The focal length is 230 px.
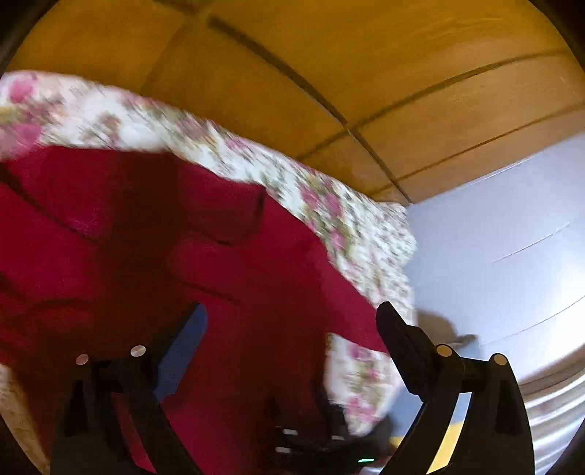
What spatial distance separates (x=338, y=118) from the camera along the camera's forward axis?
15.83 inches

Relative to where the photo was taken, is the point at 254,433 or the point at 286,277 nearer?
the point at 254,433

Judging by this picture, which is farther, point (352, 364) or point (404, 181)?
point (404, 181)

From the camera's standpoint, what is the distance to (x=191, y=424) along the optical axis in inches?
5.70

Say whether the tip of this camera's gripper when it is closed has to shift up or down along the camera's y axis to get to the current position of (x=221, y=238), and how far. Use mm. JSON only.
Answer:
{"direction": "up", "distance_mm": 41}

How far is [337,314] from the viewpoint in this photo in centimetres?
37.7

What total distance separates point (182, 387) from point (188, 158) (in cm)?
25.5

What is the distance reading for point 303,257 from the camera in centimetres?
34.2

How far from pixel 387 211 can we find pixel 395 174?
0.758 ft

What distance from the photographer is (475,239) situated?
82.8 cm

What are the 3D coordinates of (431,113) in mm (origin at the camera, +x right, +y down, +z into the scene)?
(328, -307, 387)

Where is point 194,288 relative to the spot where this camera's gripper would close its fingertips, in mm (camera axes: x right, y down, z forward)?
(-95, 9, 73)

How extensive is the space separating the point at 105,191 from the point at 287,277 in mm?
244

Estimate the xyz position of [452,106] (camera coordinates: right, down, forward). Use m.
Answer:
(0.380, -0.327, 0.355)

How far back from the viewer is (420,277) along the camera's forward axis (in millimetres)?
1008

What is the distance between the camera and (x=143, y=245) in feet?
0.565

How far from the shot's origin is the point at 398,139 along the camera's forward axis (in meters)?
0.487

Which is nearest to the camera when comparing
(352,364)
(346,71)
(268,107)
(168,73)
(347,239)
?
(168,73)

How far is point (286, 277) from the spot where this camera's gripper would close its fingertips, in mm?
171

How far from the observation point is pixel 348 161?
57.1 cm

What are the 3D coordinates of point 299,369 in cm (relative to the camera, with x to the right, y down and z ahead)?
(1.0, 17.2, 27.5)

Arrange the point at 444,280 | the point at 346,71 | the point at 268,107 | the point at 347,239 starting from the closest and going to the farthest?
the point at 346,71 → the point at 268,107 → the point at 347,239 → the point at 444,280

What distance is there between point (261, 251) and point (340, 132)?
0.339 metres

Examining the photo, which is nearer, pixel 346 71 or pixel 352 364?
pixel 346 71

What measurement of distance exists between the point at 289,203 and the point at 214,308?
23.6 cm

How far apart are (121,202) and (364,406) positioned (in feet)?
1.891

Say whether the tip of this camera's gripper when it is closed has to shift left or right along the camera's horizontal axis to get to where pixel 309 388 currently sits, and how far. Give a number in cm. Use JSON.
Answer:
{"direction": "right", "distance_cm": 2.6}
